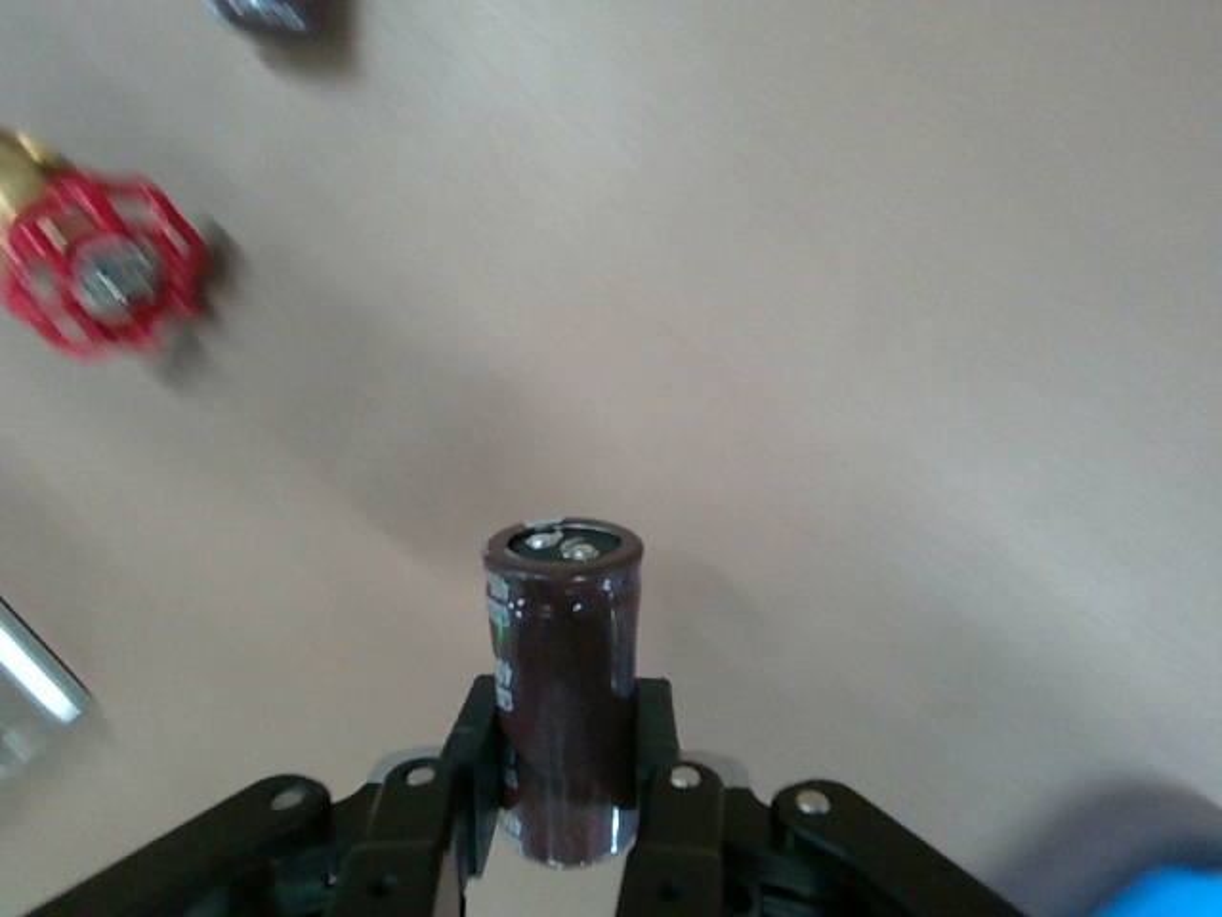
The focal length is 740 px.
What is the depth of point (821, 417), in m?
0.221
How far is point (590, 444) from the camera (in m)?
0.228
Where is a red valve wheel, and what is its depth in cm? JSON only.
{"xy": [94, 268], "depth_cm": 18.6}
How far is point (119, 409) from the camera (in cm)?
23.7
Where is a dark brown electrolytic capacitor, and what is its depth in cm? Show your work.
Pixel: (562, 688)
Endpoints: (563, 520), (563, 866)
Size in pixels = 866 − 520 = 346 px
True size ≈ 6.7 cm
Distance = focal length × true size / size in pixels = 740 × 6.7 / 346 = 14.3 cm
